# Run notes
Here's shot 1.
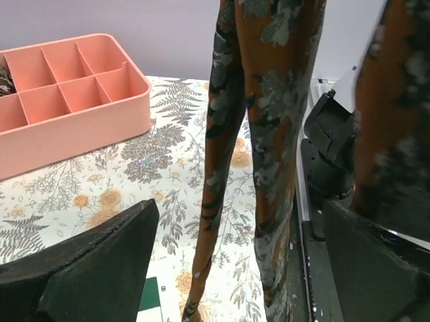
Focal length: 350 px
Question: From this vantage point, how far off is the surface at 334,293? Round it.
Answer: Approximately 40 cm.

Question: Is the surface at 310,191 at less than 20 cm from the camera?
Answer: no

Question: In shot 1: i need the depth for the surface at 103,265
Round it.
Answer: That's 10 cm.

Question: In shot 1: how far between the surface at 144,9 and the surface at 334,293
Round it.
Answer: 60 cm or so.

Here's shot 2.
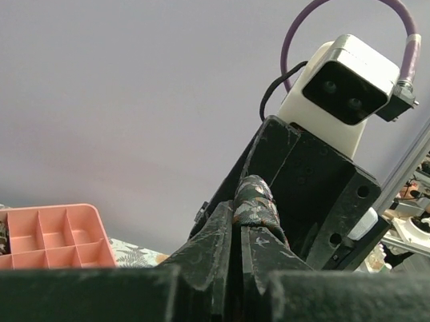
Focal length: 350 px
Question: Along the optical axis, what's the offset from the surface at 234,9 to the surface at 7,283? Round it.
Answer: Depth difference is -63 cm.

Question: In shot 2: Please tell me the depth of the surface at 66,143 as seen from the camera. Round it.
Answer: Roughly 84 cm.

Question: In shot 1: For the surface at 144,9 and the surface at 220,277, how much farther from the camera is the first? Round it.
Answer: 26 cm farther.

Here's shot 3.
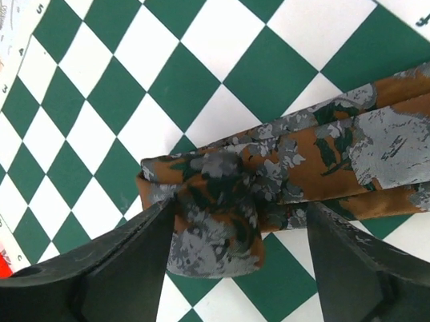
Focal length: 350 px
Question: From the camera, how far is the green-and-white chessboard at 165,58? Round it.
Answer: I'd estimate 20 cm.

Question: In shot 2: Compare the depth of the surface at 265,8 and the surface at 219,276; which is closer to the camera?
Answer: The surface at 219,276 is closest.

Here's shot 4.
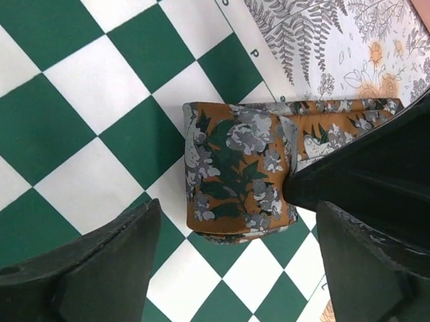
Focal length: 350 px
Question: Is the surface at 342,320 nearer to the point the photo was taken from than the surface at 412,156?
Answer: yes

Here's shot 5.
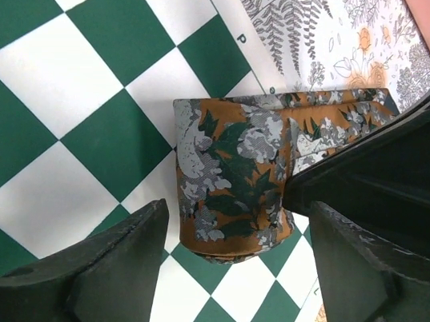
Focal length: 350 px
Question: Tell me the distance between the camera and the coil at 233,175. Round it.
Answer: Roughly 14 cm.

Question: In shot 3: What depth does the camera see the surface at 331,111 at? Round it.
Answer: That's 15 cm.

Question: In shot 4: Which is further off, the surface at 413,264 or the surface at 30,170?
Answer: The surface at 30,170 is farther.

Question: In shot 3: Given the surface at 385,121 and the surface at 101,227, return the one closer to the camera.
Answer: The surface at 385,121, it seems.

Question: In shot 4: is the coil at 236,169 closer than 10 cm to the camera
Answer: no

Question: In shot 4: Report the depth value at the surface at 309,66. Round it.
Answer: About 26 cm from the camera.

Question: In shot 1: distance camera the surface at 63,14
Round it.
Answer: Approximately 69 cm.

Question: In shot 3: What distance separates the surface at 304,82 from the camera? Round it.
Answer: 16 cm.

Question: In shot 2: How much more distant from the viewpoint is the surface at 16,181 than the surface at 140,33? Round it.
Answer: Around 19 cm, I think.

